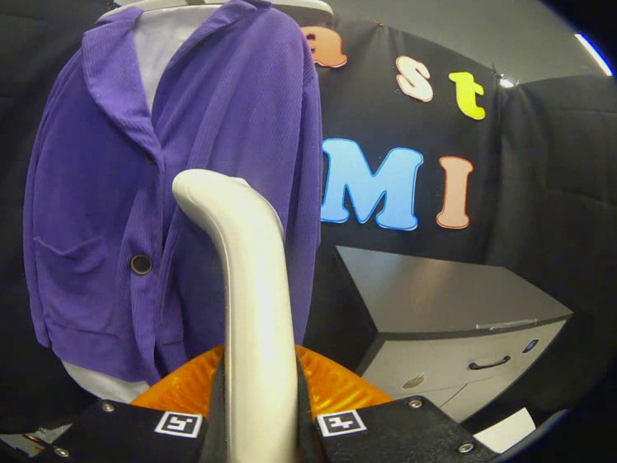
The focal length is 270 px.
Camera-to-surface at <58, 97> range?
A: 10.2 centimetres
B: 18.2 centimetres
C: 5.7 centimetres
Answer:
B
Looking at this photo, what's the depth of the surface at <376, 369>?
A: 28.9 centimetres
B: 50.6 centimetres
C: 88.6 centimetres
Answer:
A
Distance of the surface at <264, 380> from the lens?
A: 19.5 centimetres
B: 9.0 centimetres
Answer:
B
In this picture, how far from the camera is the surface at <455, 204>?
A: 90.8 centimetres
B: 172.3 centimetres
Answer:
A
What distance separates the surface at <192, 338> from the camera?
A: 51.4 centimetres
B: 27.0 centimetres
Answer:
B
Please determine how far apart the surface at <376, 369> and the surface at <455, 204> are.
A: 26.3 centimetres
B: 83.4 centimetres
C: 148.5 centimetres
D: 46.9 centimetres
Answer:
B
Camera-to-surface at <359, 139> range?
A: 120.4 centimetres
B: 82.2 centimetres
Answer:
B
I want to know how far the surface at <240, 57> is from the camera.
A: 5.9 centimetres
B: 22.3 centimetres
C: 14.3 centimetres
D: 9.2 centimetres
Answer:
B
